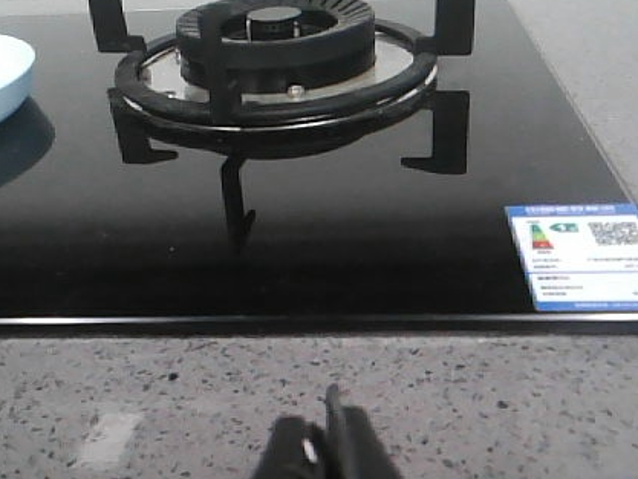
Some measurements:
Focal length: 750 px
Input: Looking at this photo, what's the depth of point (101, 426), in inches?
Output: That's 7.9 in.
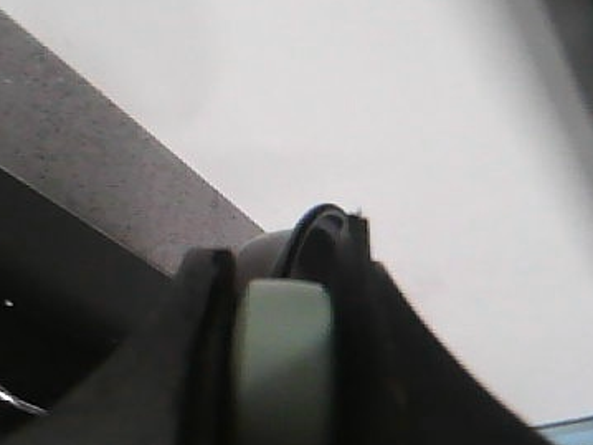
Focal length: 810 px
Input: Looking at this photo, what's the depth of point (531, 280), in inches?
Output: That's 31.5 in.
